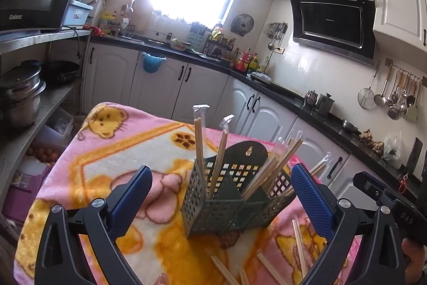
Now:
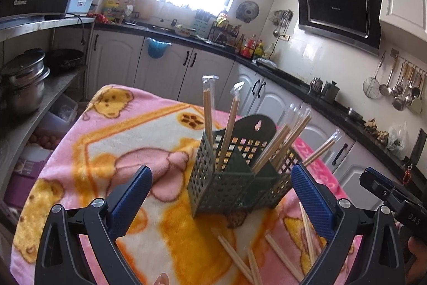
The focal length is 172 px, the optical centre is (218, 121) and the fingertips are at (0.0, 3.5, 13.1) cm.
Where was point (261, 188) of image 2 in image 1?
[253, 211]
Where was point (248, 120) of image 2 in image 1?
[238, 146]
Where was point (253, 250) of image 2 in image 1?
[245, 269]
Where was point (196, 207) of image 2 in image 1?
[190, 229]
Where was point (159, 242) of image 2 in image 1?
[154, 262]
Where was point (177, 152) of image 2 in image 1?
[171, 174]
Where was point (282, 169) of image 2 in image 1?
[273, 190]
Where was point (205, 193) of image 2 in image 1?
[197, 217]
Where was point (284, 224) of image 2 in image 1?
[276, 242]
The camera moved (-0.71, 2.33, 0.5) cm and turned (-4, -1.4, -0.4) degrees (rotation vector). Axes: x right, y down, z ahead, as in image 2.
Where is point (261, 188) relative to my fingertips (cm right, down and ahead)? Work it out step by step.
In image 1: (253, 211)
Lens distortion: too large to triangulate
Depth ≈ 25.4 cm
Right of the camera ≈ 6.9 cm
Down from the camera ≈ 10.8 cm
Offset = (right, down, depth) - fingertips = (6.9, 10.8, 25.4) - (0.0, 3.5, 13.1) = (6.9, 7.3, 12.3) cm
Would closing now pinch that exact spot? no
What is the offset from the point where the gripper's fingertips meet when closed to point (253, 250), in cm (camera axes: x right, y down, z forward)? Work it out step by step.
In image 1: (245, 269)
Lens distortion: too large to triangulate
Depth ≈ 21.0 cm
Right of the camera ≈ 5.4 cm
Down from the camera ≈ 20.4 cm
Offset = (right, down, depth) - fingertips = (5.4, 20.4, 21.0) - (0.0, 3.5, 13.1) = (5.4, 16.9, 7.9) cm
Would closing now pinch that exact spot? no
